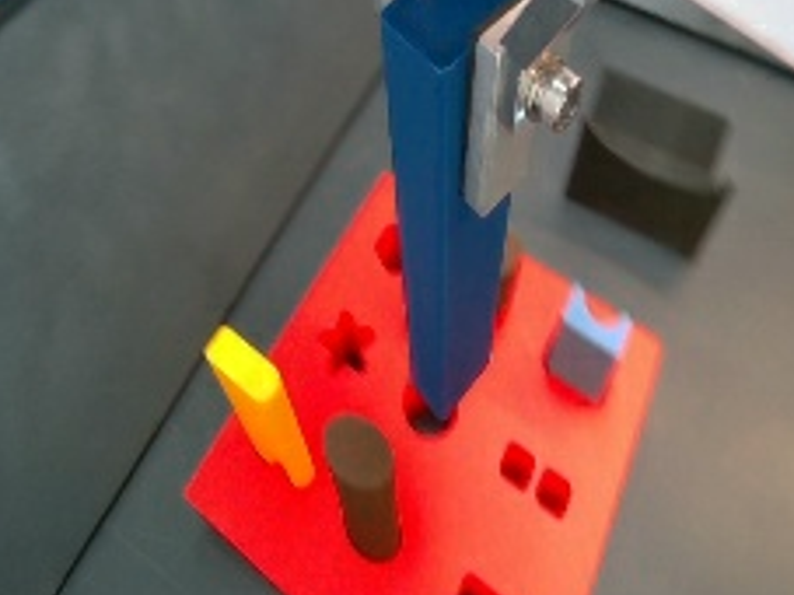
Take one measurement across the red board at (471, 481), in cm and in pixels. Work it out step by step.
True size ≈ 22.6 cm
Opposite edges: (275, 359), (598, 561)
Size in the image = √((598 − 275)² + (561 − 359)²) = 381 px
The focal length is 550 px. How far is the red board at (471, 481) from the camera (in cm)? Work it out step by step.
Depth = focal length × true size ÷ size in the image = 550 × 22.6 ÷ 381 = 32.6 cm
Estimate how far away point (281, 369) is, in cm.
37.2
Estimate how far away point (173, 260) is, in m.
0.415
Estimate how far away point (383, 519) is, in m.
0.270
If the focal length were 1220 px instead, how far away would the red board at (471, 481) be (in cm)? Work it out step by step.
Depth = focal length × true size ÷ size in the image = 1220 × 22.6 ÷ 381 = 72.4 cm
